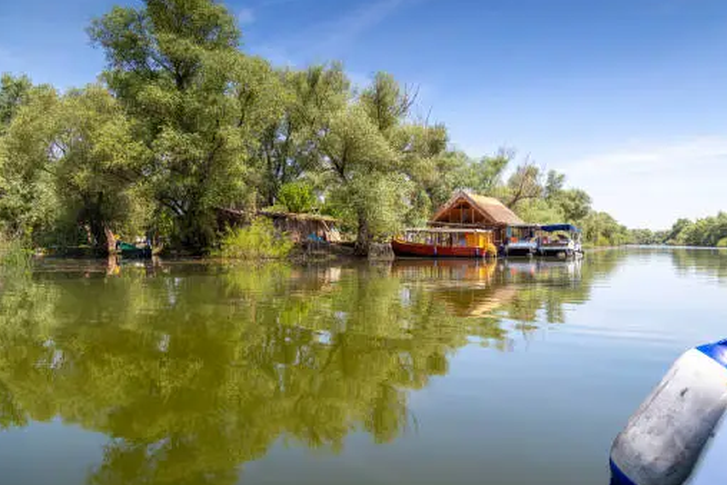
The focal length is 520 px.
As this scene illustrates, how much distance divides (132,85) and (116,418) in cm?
2536

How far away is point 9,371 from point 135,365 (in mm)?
1234

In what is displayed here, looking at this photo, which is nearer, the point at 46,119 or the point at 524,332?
the point at 524,332

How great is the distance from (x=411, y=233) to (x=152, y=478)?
34788 mm

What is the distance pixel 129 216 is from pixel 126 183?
20.5 ft

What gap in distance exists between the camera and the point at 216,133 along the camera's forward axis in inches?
1014

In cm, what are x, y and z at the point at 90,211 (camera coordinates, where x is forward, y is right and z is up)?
(3263, -1655, 193)

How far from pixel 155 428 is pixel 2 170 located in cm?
3333

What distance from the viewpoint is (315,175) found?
33826 millimetres

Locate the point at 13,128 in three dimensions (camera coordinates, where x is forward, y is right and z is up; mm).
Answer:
(31246, -20229, 6650)

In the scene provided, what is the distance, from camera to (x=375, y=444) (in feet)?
12.7

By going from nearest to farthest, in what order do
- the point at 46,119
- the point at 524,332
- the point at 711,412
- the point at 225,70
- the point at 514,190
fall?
the point at 711,412 < the point at 524,332 < the point at 225,70 < the point at 46,119 < the point at 514,190

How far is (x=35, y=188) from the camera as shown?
104 feet

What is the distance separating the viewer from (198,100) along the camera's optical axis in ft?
84.2

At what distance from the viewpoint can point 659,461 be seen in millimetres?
2901

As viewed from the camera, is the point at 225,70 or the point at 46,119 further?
the point at 46,119

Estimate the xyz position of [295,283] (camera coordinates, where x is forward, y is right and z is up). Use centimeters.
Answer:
(1581, -202, -125)

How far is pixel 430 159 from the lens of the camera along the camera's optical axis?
39.0 m

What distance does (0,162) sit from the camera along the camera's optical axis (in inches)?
960

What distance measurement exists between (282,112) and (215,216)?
6.96 m

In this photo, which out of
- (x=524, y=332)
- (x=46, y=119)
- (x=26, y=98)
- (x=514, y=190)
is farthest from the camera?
(x=514, y=190)

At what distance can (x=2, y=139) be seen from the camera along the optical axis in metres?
30.7

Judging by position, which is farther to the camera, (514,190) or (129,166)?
(514,190)
